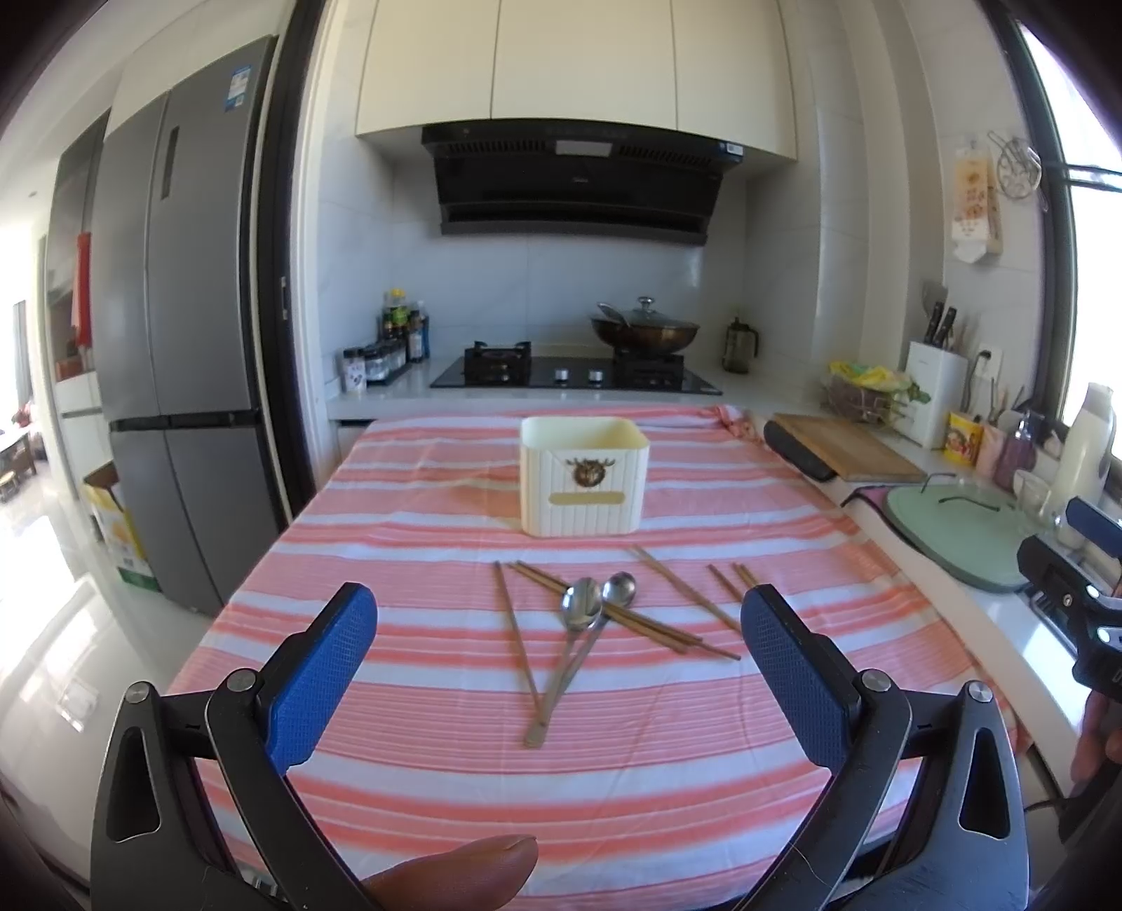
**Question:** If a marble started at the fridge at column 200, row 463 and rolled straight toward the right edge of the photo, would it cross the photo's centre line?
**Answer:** Yes.

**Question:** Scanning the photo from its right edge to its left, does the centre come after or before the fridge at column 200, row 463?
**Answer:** Before.

